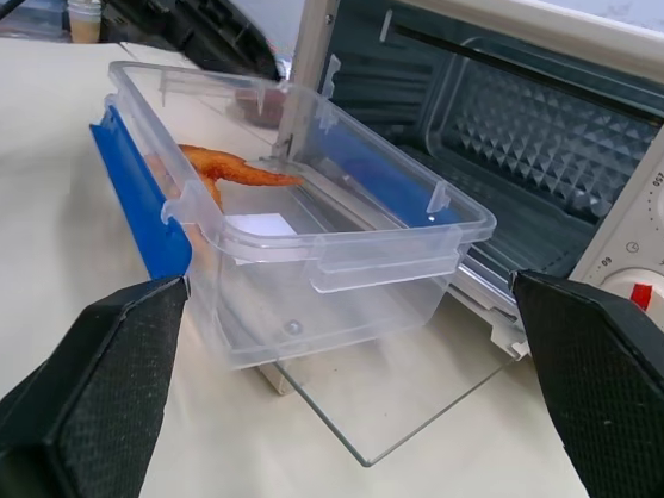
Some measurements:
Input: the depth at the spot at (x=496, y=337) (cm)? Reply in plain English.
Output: From where the picture was taken, the spot at (x=496, y=337) is about 28.0 cm away.
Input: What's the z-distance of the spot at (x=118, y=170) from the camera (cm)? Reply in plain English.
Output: The range from the camera to the spot at (x=118, y=170) is 25.7 cm.
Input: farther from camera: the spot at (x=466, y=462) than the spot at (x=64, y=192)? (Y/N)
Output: N
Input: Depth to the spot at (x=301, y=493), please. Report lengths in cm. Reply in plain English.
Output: By my estimate, the spot at (x=301, y=493) is 19.7 cm from the camera.
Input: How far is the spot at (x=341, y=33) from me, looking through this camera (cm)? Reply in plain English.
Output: From the lens, the spot at (x=341, y=33) is about 37.3 cm away.
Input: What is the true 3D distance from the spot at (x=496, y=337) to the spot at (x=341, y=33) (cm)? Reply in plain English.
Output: The straight-line distance between the spot at (x=496, y=337) and the spot at (x=341, y=33) is 25.9 cm.
